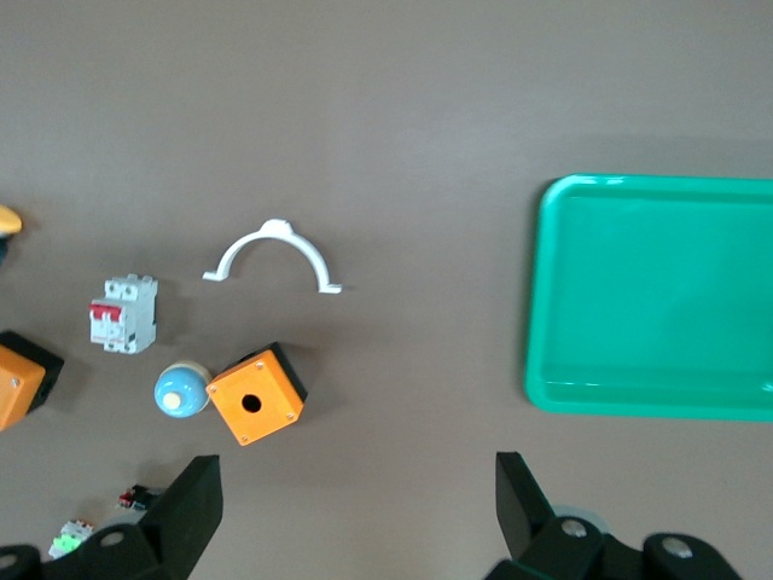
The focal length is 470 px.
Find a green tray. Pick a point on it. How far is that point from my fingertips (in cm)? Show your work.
Where the fingertips would meet: pixel (358, 462), depth ≈ 16.4 cm
Green tray: pixel (654, 296), depth ≈ 52.4 cm
Forward = object depth - fingertip depth = 52.4 - 16.4 = 36.0 cm
Right of the fingertips ≈ 30.9 cm
Down from the fingertips ≈ -5.4 cm
Total distance = √(forward² + right² + down²) = √(36.0² + 30.9² + (-5.4)²) = 47.7 cm
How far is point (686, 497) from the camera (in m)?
0.573
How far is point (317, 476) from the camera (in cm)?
58.3
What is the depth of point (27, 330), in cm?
55.2
